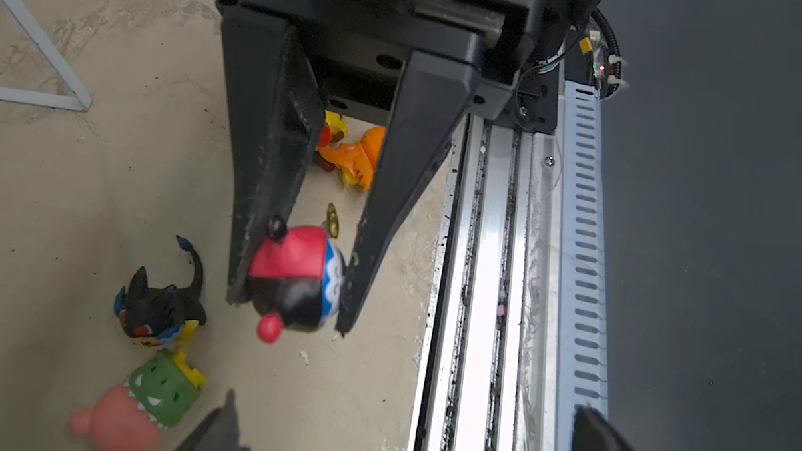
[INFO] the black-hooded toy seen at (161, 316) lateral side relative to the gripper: Left
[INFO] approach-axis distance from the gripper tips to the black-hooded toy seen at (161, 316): 15 cm
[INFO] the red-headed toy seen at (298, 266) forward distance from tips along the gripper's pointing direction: 4 cm
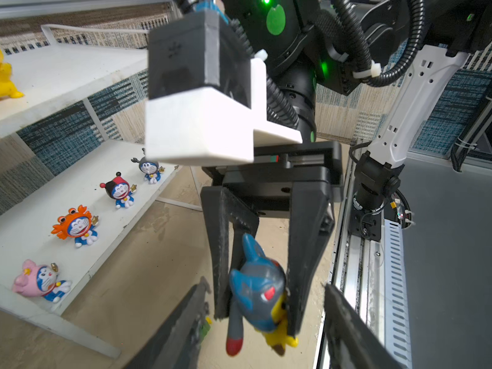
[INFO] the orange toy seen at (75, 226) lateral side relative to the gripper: Left
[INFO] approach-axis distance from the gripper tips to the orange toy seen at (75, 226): 15 cm
